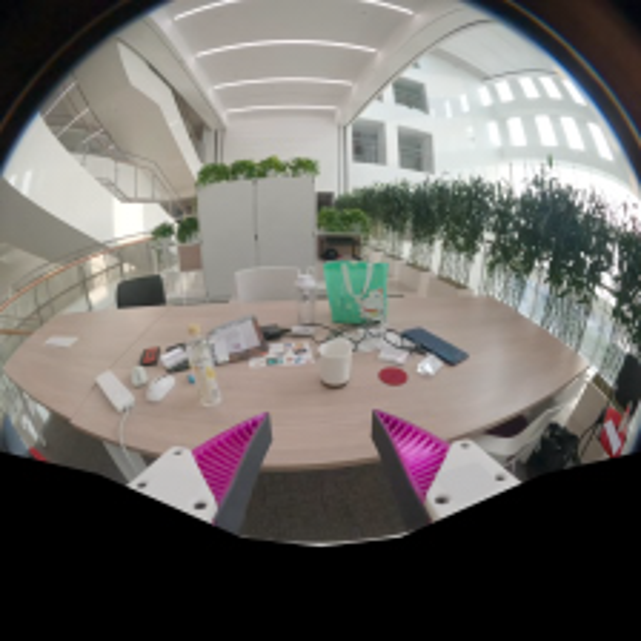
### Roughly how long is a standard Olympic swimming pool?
An Olympic swimming pool is 50 metres long.

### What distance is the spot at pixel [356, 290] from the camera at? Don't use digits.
ninety-nine centimetres

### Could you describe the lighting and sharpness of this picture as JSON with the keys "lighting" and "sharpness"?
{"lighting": "bright", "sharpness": "slightly blurry"}

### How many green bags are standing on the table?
There is one green bag on the table.

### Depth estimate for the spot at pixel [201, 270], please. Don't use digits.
three hundred twenty-seven centimetres

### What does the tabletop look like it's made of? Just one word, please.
Wood

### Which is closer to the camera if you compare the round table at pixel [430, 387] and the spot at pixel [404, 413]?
the spot at pixel [404, 413]

